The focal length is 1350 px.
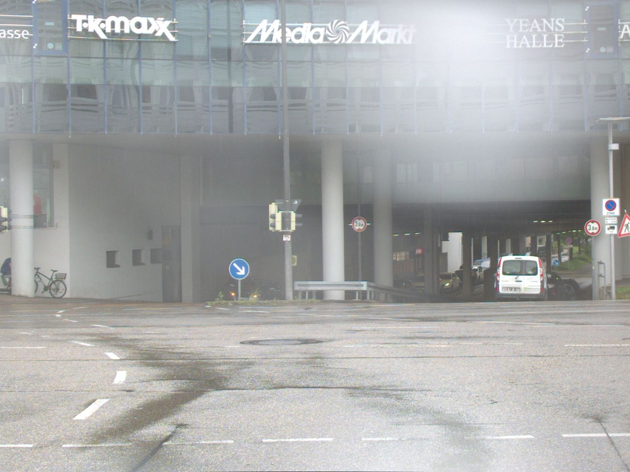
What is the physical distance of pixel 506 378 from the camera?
45.9ft

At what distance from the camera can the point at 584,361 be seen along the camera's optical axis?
1586 cm

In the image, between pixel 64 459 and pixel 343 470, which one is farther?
pixel 64 459

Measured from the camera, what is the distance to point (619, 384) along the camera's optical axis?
13.3 metres

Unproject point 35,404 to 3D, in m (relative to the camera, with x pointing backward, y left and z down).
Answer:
(-12.26, 2.54, 1.53)

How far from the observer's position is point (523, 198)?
186 feet

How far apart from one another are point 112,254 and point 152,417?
41534 millimetres

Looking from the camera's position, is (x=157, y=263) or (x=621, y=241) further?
(x=157, y=263)

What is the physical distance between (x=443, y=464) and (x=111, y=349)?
1108 centimetres

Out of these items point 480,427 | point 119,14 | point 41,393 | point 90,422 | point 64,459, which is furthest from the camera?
point 119,14

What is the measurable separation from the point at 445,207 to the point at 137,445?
57.9 meters

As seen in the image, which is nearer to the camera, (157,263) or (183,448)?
(183,448)

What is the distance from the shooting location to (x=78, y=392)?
13.1m

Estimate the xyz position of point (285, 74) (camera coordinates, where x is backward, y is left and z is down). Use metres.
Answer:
(-46.60, 1.01, -5.53)

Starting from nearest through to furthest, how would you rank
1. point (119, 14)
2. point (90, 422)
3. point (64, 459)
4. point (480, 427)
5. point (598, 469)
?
point (598, 469) → point (64, 459) → point (480, 427) → point (90, 422) → point (119, 14)

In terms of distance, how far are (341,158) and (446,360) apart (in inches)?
1328

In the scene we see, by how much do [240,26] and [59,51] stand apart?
633 centimetres

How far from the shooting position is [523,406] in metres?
11.7

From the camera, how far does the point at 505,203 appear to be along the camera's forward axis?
6671 centimetres

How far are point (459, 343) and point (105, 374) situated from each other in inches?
224

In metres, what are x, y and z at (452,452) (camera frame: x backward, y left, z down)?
(-9.15, -0.93, 1.46)

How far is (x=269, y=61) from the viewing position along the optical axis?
46.5m

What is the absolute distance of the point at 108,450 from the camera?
9376mm
